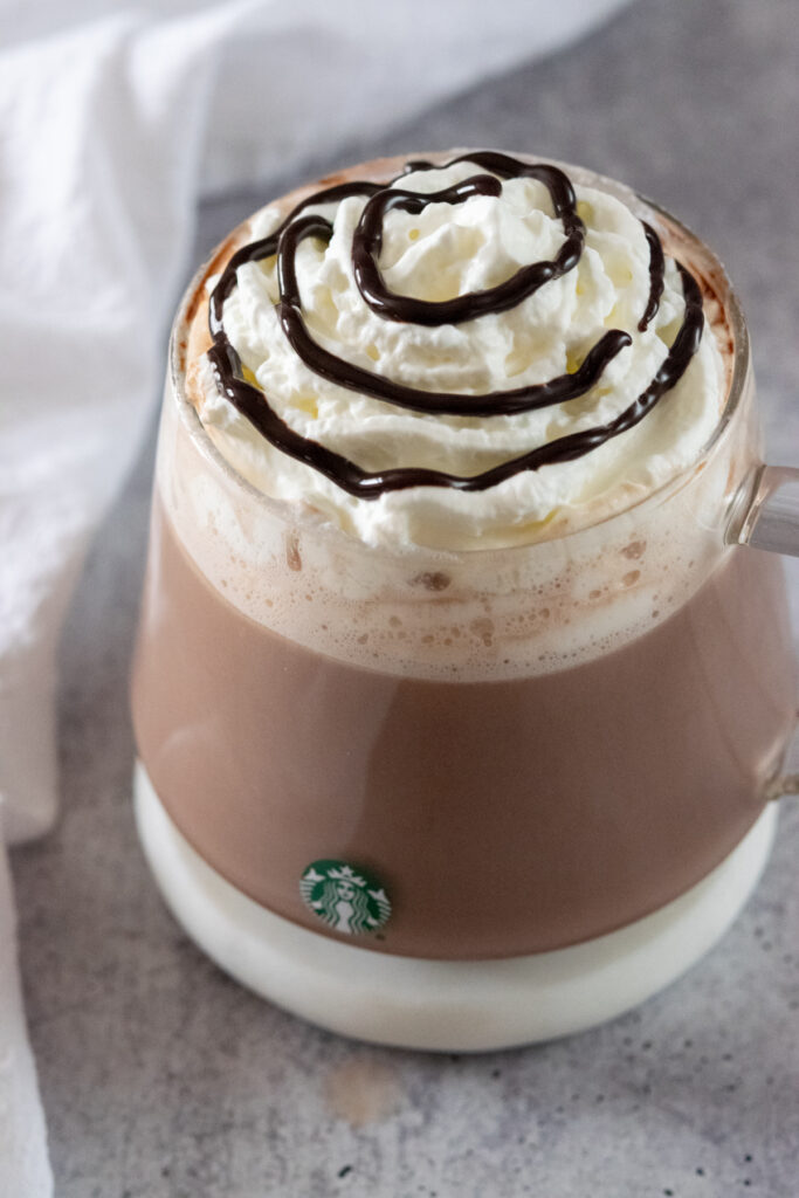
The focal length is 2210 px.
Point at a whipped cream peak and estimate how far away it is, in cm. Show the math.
Location: (459, 357)
Edges: (197, 360), (717, 357)
Size in pixels = sqrt((717 - 197)^2 + (360 - 357)^2) = 520 px
Actual size ≈ 7.1 cm
Distance from the camera = focal length * actual size / size in pixels = 2210 * 7.1 / 520 = 30.2 cm
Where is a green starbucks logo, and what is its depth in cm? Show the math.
Location: (345, 897)
Edges: (303, 875), (387, 918)
Size in pixels = sqrt((387 - 303)^2 + (918 - 875)^2) = 94 px
Actual size ≈ 1.4 cm
Distance from the camera = focal length * actual size / size in pixels = 2210 * 1.4 / 94 = 32.9 cm
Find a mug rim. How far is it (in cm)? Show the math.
Location: (503, 550)
Edges: (197, 445), (748, 358)
Size in pixels = sqrt((748 - 197)^2 + (445 - 358)^2) = 558 px
Actual size ≈ 7.8 cm
Distance from the camera = focal length * actual size / size in pixels = 2210 * 7.8 / 558 = 30.9 cm
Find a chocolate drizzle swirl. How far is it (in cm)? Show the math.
Location: (439, 316)
Edges: (212, 331), (701, 328)
Size in pixels = sqrt((701 - 212)^2 + (331 - 328)^2) = 489 px
Actual size ≈ 6.7 cm
Distance from the camera = focal length * actual size / size in pixels = 2210 * 6.7 / 489 = 30.3 cm
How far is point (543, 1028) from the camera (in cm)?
34.9
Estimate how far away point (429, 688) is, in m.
0.305
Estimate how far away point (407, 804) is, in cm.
31.6
